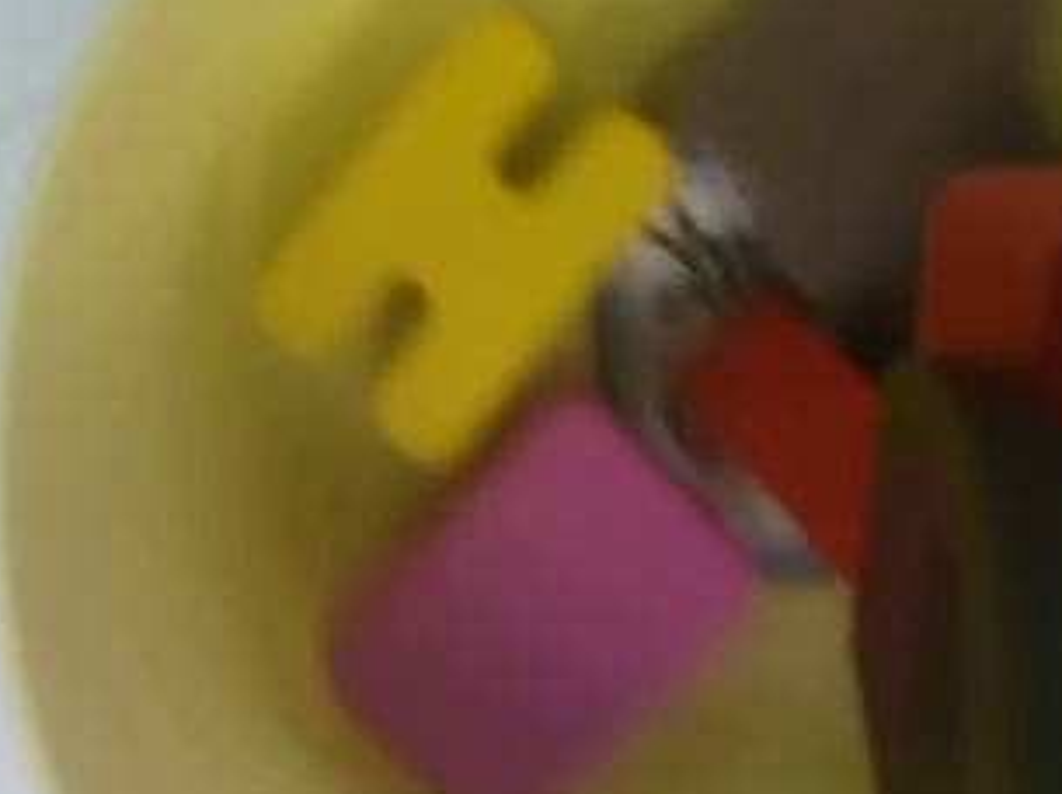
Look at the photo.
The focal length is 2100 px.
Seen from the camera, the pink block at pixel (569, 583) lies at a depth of 18.7 cm.
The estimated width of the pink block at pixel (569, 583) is 3.4 cm.
